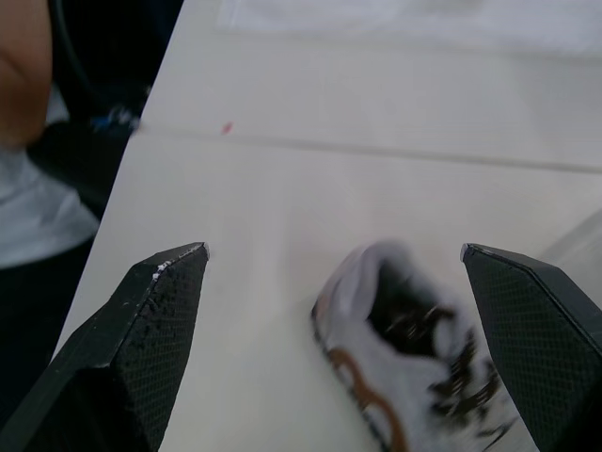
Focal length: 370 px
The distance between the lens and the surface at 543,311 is 6.9 cm.
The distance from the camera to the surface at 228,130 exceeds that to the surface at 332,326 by 10.7 cm.
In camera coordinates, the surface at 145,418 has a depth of 6.3 cm.
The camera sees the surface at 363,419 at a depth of 19.3 cm.
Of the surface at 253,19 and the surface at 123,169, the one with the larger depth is the surface at 253,19.
